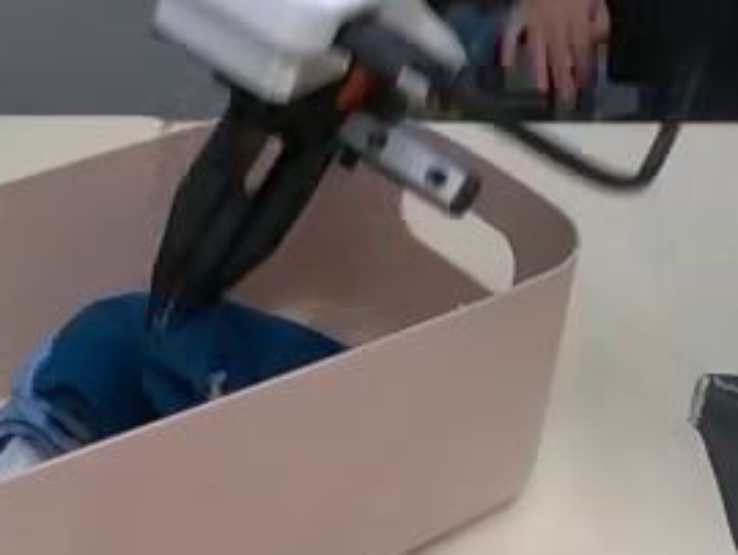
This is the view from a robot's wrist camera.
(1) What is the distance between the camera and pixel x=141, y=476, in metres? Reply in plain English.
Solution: In camera coordinates, pixel x=141, y=476 has a depth of 0.277 meters.
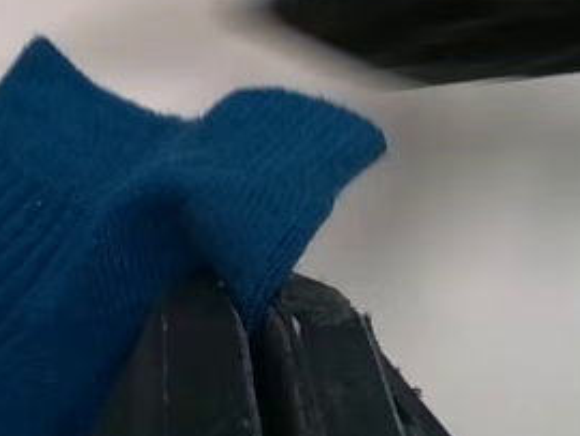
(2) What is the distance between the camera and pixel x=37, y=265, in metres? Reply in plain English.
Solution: In camera coordinates, pixel x=37, y=265 has a depth of 0.114 meters.
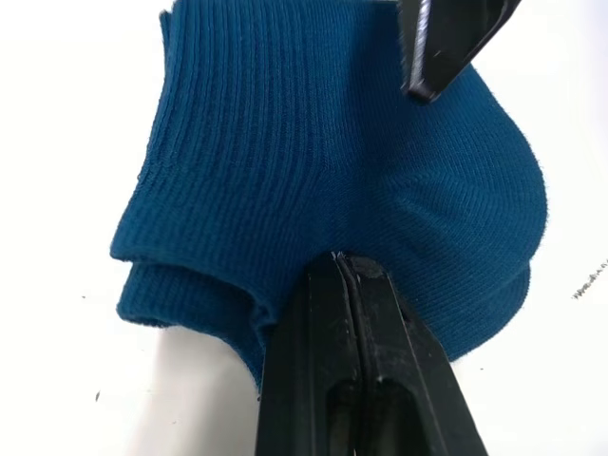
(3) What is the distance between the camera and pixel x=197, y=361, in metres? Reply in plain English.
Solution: In camera coordinates, pixel x=197, y=361 has a depth of 0.098 meters.
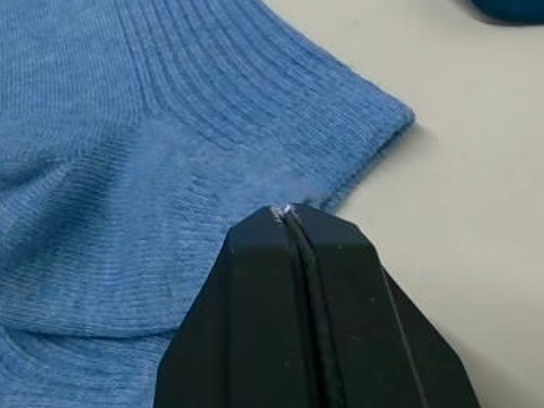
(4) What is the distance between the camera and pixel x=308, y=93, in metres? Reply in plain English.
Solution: In camera coordinates, pixel x=308, y=93 has a depth of 0.143 meters.
